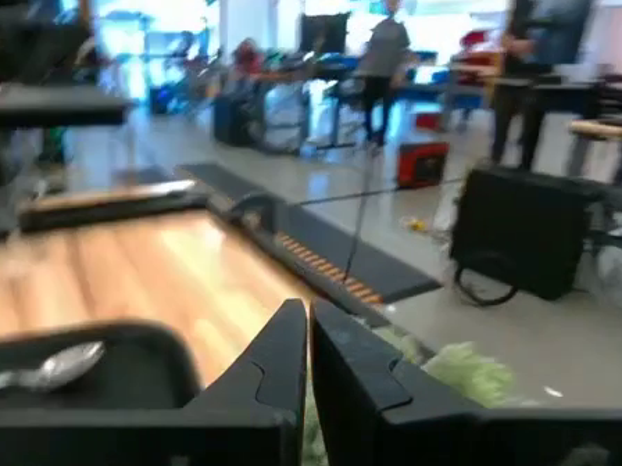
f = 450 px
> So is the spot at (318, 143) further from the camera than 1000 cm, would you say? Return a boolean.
False
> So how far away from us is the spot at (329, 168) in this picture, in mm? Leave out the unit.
4606
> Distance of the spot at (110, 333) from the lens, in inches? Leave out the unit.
16.5
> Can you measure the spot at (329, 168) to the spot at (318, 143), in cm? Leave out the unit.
70.1
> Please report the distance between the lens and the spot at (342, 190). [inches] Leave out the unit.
156.8
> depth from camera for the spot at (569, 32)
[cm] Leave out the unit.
263.7
